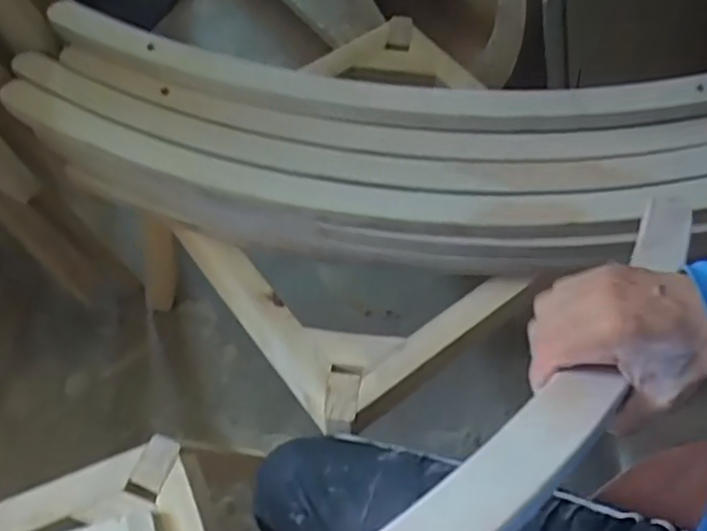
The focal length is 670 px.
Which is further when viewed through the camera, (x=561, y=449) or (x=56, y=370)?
(x=56, y=370)

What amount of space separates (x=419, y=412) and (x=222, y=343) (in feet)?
1.170

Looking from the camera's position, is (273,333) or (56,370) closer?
(273,333)

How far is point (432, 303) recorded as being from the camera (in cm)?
115.6

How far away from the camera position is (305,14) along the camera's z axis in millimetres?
1390

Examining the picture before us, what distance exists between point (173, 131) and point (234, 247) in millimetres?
143

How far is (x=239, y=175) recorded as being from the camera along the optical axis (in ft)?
2.340

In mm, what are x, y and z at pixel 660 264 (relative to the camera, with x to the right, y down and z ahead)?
(252, -1, 536)

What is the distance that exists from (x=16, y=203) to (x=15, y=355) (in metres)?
0.333

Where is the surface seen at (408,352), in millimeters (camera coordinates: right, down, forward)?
(61, 95, 725)

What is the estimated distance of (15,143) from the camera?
86.7cm

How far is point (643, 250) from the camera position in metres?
0.535

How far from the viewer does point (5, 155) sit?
2.685ft

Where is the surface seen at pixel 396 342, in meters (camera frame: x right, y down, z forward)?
(0.048, 0.085, 0.733)

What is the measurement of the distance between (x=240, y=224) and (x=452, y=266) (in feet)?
0.782

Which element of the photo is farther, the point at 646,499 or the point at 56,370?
the point at 56,370

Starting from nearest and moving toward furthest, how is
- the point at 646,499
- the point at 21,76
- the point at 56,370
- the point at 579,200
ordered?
the point at 646,499
the point at 579,200
the point at 21,76
the point at 56,370

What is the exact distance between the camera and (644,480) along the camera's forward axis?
0.629 meters

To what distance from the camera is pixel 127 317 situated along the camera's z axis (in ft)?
3.783

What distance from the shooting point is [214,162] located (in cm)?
72.5

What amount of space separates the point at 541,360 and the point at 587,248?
1.065 feet

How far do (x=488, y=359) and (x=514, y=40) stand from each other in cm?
51.8

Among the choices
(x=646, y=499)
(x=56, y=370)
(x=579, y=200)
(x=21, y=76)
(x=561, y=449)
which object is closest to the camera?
(x=561, y=449)
